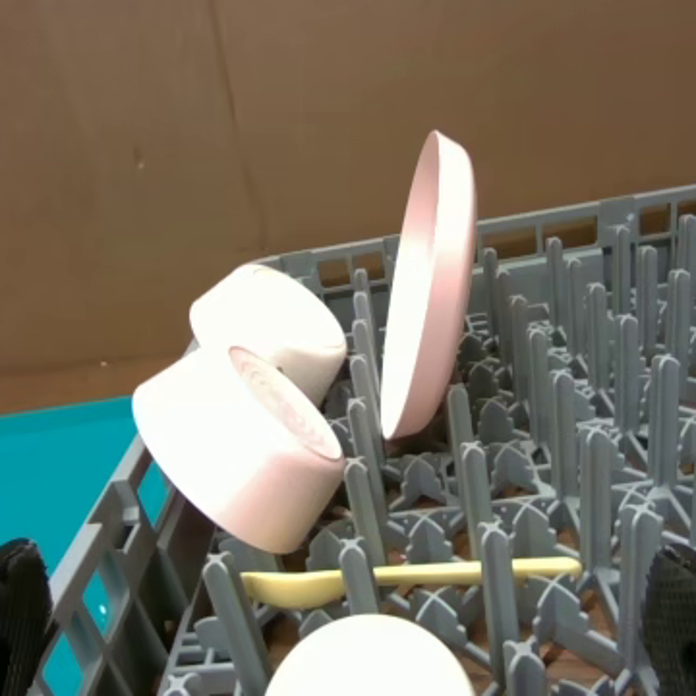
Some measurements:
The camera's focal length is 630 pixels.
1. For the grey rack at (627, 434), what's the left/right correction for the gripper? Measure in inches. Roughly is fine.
7 in right
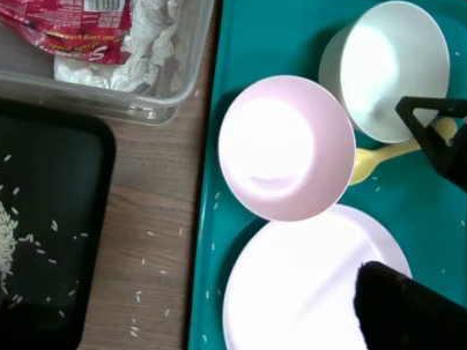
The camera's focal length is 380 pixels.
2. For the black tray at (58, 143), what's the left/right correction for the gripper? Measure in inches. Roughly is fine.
4 in left
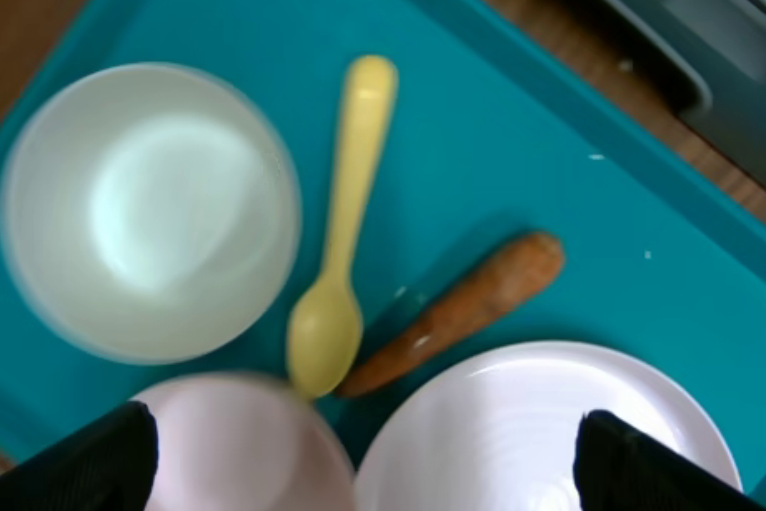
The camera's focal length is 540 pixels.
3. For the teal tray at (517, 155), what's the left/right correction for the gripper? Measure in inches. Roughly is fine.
3 in right
